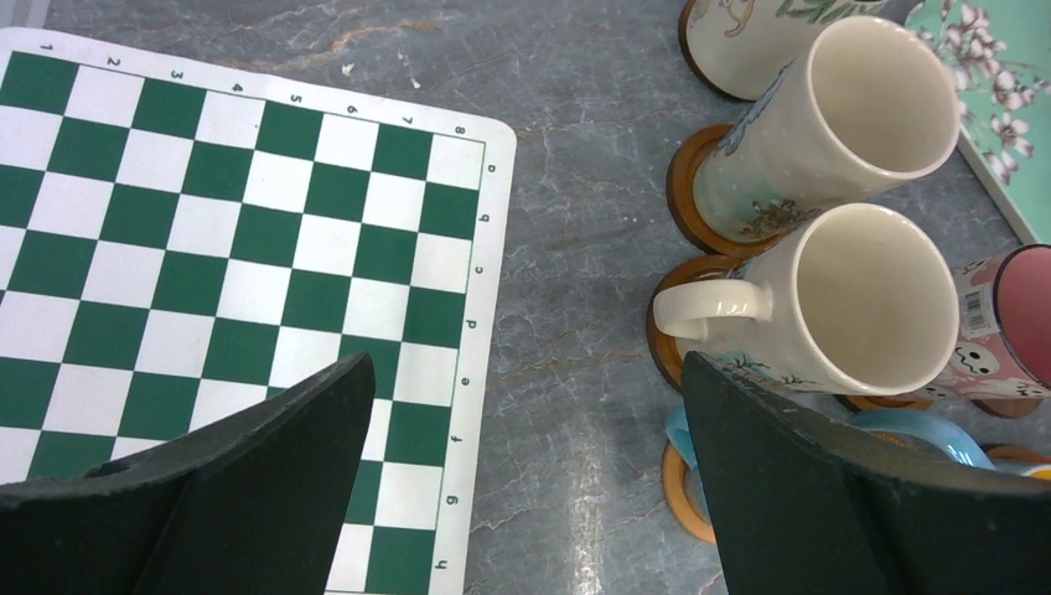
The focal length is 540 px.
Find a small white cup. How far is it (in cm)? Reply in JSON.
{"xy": [829, 319], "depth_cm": 31.4}
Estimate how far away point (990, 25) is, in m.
0.512
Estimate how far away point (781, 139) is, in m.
0.289
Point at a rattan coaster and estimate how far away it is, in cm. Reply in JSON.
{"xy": [705, 267], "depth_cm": 38.8}
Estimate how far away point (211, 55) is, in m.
0.354
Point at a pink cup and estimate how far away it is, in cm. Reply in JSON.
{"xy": [998, 368], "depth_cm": 29.4}
